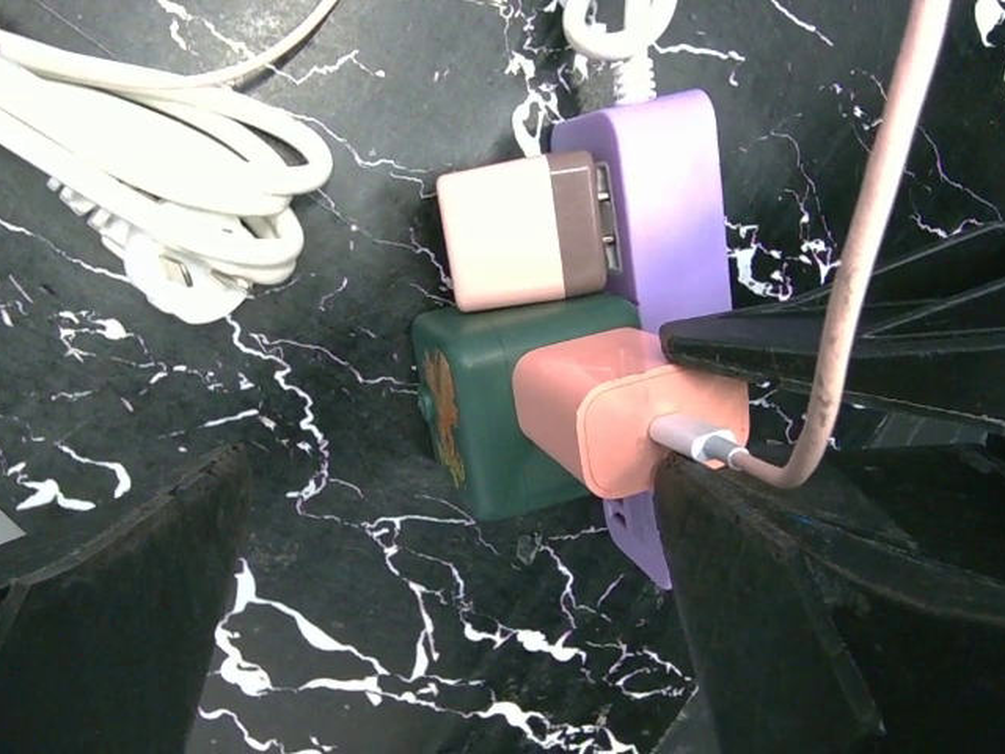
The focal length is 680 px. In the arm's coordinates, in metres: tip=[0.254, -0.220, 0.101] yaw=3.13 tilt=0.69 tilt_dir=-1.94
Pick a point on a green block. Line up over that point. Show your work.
Green block: at (470, 346)
Where the gripper would land: (381, 377)
Error right in the image ≈ 0.015 m
Error up in the image ≈ 0.020 m
Image right, in the arm's axes = (cos(yaw), sin(yaw)) = (cos(3.13), sin(3.13)) = (-1.000, 0.012)
Image up, in the arm's axes = (-sin(yaw), cos(yaw)) = (-0.012, -1.000)
Move = error right * image right + error up * image up = 0.015 * (-1.000, 0.012) + 0.020 * (-0.012, -1.000) = (-0.015, -0.020) m
Goal = tip + move = (0.254, -0.220) + (-0.015, -0.020) = (0.239, -0.240) m
Distance to move = sqrt((-0.015)^2 + (-0.020)^2) = 0.025 m
Lined up before the move (within 0.02 m)? 0.025 >= 0.02, so no
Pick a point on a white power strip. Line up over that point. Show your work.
White power strip: at (142, 142)
Where the gripper would land: (381, 377)
Error right in the image ≈ -0.064 m
Error up in the image ≈ 0.071 m
Image right, in the arm's axes = (cos(yaw), sin(yaw)) = (cos(3.13), sin(3.13)) = (-1.000, 0.012)
Image up, in the arm's axes = (-sin(yaw), cos(yaw)) = (-0.012, -1.000)
Move = error right * image right + error up * image up = -0.064 * (-1.000, 0.012) + 0.071 * (-0.012, -1.000) = (0.063, -0.072) m
Goal = tip + move = (0.254, -0.220) + (0.063, -0.072) = (0.317, -0.292) m
Distance to move = sqrt(0.063^2 + (-0.072)^2) = 0.096 m
Lined up before the move (within 0.02 m)? 0.096 >= 0.02, so no
